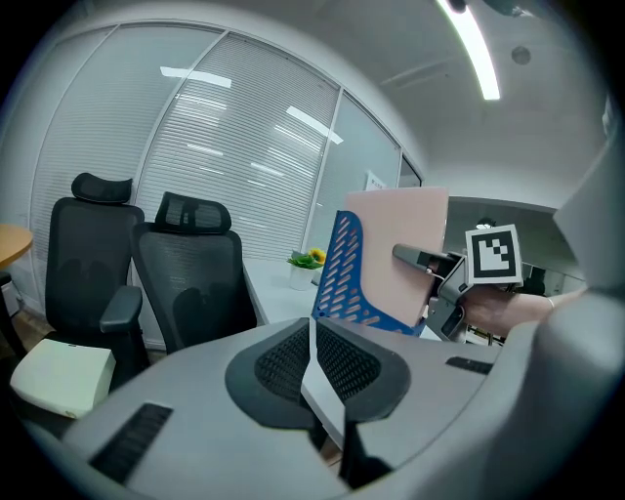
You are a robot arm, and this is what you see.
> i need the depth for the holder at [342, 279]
The holder at [342, 279] sits 32.1 centimetres from the camera.
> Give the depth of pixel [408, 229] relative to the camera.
In this image, the depth of pixel [408, 229] is roughly 23.1 centimetres.
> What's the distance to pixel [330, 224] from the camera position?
From the lens, pixel [330, 224] is about 117.3 centimetres away.
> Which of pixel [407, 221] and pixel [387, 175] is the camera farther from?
Seen from the camera, of pixel [407, 221] and pixel [387, 175] the further one is pixel [387, 175].
